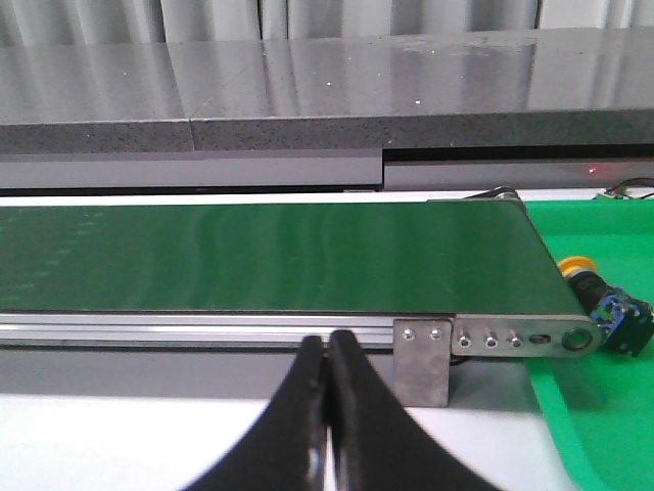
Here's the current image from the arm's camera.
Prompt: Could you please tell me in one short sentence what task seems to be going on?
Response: A dark pointed tool at the bottom of the view seems to be positioned near a flat device with a dark green top, but the exact task isn't clear.

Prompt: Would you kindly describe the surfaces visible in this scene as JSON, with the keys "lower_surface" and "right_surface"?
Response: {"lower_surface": "plain white", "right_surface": "bright green"}

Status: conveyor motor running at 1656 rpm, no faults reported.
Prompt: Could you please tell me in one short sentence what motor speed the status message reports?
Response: The motor is reported to be running at 1656 rpm.

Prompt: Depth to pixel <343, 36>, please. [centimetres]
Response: 119.9 cm

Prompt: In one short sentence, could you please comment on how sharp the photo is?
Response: The background and the middle of the scene look fairly sharp, while the dark object at the bottom of the view is blurry.

